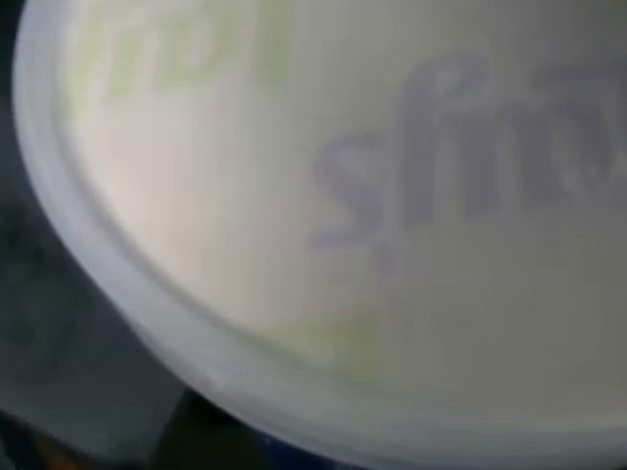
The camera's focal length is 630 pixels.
measured depth of the surface at (71, 329) (centimetres): 28.1
the surface at (31, 221) depth from viewpoint (centimetres): 31.5
farther item, the surface at (2, 33) vs the surface at (31, 217): surface at (2, 33)
